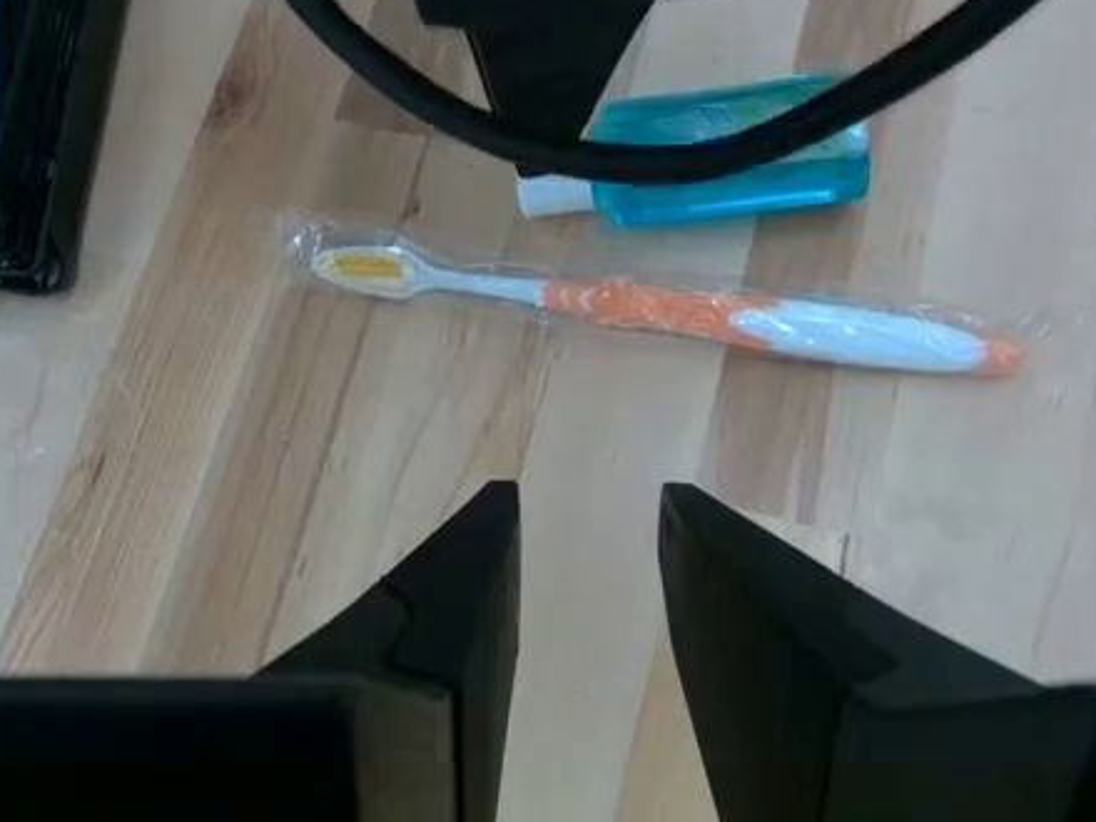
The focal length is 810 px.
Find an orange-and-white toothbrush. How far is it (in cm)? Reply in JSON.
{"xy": [798, 327], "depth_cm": 20.2}
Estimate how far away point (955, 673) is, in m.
0.058
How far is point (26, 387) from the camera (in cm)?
24.4
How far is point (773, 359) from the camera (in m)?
0.210
